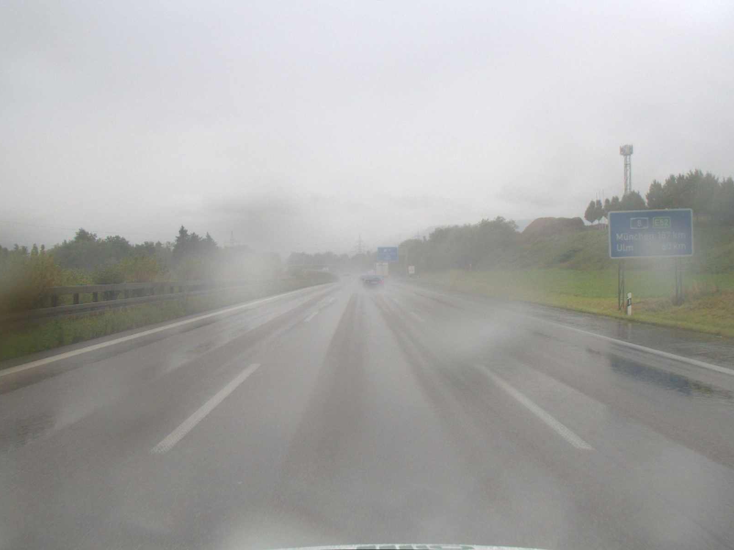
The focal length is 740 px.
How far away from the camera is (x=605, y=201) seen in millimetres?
31457

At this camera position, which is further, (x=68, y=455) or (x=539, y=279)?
(x=539, y=279)

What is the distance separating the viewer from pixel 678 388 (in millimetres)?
29761

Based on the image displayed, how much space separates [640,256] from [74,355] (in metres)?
24.6

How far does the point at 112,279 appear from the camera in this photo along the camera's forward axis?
69.7 feet

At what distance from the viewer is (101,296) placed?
847 inches

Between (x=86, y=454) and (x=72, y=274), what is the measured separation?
17079 mm

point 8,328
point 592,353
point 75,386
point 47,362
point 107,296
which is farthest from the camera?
point 592,353

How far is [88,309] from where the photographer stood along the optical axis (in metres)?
17.7

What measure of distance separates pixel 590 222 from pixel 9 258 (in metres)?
23.9

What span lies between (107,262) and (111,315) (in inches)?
106

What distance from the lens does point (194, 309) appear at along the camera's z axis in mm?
27889

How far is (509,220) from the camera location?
32.4 metres

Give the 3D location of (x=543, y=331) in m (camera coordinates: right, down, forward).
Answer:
(7.69, 2.34, 32.09)

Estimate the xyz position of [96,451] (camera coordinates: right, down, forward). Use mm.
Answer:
(-2310, 1436, 6365)

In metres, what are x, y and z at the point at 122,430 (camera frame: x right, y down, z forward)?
(-2.37, 1.43, 7.22)

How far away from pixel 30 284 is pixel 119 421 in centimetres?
801

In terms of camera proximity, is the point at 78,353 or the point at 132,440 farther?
the point at 78,353

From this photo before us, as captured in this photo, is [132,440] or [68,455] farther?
[132,440]

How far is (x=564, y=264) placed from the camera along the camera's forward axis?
31988 mm

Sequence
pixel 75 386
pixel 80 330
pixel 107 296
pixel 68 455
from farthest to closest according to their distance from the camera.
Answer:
1. pixel 107 296
2. pixel 80 330
3. pixel 75 386
4. pixel 68 455

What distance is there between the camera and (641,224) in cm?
3118

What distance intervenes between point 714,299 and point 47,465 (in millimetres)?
28957
